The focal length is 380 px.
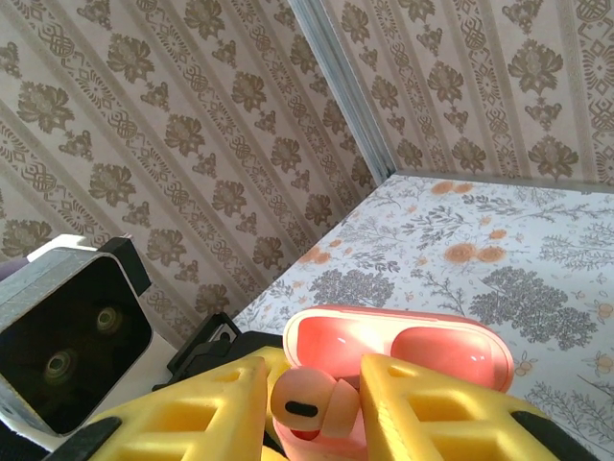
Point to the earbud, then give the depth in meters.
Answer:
(302,399), 0.085 meters

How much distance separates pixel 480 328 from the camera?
0.294ft

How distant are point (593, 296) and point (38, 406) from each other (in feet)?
1.482

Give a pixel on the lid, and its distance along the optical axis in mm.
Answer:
(398, 346), 98 mm

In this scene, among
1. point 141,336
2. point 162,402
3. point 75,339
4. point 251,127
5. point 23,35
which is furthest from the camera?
point 251,127

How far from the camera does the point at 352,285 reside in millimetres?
571

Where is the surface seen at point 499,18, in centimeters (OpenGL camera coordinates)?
(24.2, 27.0, -47.4)

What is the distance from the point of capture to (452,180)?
0.663m

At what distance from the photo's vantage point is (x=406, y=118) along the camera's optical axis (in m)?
0.721

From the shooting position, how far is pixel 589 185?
1.667ft

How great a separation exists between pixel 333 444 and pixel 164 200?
2.002 feet

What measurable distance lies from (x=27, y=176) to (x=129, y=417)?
2.005ft

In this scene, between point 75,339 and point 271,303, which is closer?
point 75,339

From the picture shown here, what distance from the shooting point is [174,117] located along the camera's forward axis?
0.622 m

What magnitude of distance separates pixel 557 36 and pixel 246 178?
0.510 m

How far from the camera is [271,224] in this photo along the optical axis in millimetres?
752

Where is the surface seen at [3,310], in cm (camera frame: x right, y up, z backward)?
(-7.8, -2.0, -9.4)

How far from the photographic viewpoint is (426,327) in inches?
3.70

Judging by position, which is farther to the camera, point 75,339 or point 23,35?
point 23,35
